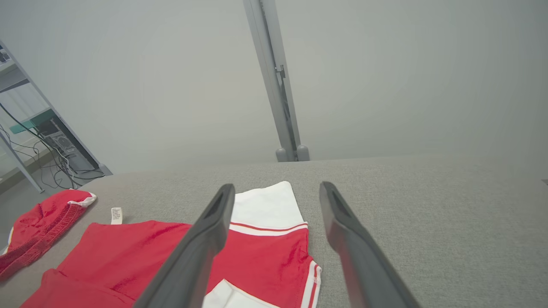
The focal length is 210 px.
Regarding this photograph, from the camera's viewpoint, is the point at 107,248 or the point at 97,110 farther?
the point at 97,110

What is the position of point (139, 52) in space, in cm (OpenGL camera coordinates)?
(-41.0, 30.4, -63.3)

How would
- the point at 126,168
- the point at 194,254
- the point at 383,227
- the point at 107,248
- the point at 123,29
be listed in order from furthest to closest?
the point at 126,168, the point at 123,29, the point at 107,248, the point at 383,227, the point at 194,254

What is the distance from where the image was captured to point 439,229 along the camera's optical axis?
0.841ft

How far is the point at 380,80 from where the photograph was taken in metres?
0.540

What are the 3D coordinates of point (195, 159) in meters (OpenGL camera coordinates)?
(-0.318, -0.031, -0.850)

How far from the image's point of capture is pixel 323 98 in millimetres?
611

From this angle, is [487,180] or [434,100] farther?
[434,100]

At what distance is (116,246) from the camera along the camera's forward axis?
334 millimetres

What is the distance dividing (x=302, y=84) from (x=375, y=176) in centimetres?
35.3

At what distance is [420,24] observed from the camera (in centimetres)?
45.1

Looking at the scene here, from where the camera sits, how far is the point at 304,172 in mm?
407

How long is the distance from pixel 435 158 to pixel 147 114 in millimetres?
853

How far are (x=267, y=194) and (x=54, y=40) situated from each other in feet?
2.852

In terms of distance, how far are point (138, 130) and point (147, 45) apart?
33.4cm

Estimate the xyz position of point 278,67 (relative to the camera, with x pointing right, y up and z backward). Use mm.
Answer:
(13, 238, -597)

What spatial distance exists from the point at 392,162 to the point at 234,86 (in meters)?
0.484

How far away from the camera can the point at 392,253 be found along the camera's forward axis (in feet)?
0.803

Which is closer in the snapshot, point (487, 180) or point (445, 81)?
point (487, 180)

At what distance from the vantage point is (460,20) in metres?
0.425

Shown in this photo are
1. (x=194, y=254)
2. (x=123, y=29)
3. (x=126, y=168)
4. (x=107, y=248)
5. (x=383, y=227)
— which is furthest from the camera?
(x=126, y=168)

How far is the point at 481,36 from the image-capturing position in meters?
0.428

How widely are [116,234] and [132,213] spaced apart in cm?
5.9
